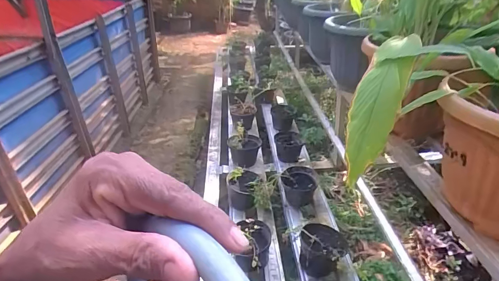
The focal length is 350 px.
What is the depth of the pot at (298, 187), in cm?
156.9
